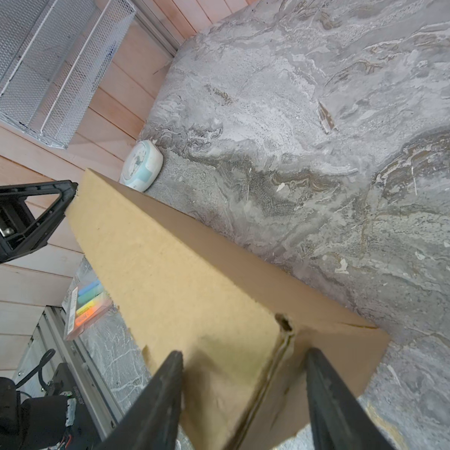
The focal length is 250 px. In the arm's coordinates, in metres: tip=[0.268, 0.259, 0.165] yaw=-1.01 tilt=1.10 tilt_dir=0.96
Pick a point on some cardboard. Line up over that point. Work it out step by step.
Cardboard: pixel (207, 302)
Going straight down, the gripper lands at: (240, 363)
Gap right in the image ≈ -0.008 m
Gap up in the image ≈ 0.021 m
Image right, in the arm's axes = (cos(yaw), sin(yaw)) = (cos(-1.01), sin(-1.01)) = (0.532, -0.847)
Image up, in the arm's axes = (-sin(yaw), cos(yaw)) = (0.847, 0.532)
Move = gap right * image right + gap up * image up = -0.008 * (0.532, -0.847) + 0.021 * (0.847, 0.532) = (0.014, 0.018) m
New position = tip + move = (0.268, 0.259) + (0.014, 0.018) = (0.282, 0.277) m
Distance to move = sqrt(0.014^2 + 0.018^2) = 0.023 m
Lined up already (within 0.02 m)? 0.023 >= 0.02, so no
